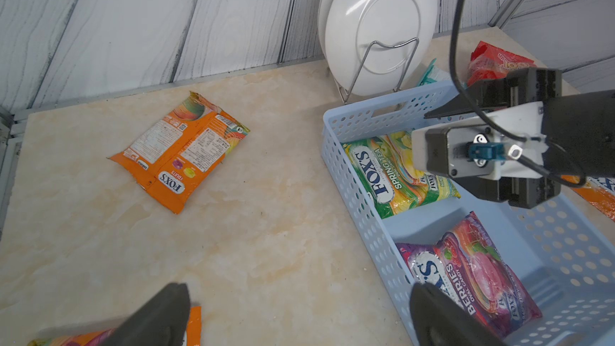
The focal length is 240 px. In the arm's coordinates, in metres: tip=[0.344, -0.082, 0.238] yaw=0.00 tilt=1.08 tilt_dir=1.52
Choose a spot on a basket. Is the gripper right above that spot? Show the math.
Basket: pixel (360, 119)
Spot straight below the gripper: (275, 316)
Offset right in the image ≈ 0.119 m
Offset up in the image ≈ 0.236 m
Image right, in the arm's axes = (cos(yaw), sin(yaw)) = (cos(0.00), sin(0.00)) = (1.000, 0.000)
Image up, in the arm's axes = (-sin(yaw), cos(yaw)) = (0.000, 1.000)
Move = offset right × image right + offset up × image up = 0.119 × (1.000, 0.000) + 0.236 × (0.000, 1.000) = (0.119, 0.236) m
Goal = tip + move = (0.344, -0.082) + (0.119, 0.236) = (0.463, 0.154) m
Length of the move = √(0.119² + 0.236²) = 0.264 m
Lined up (within 0.02 m)? 0.264 ≥ 0.02, so no
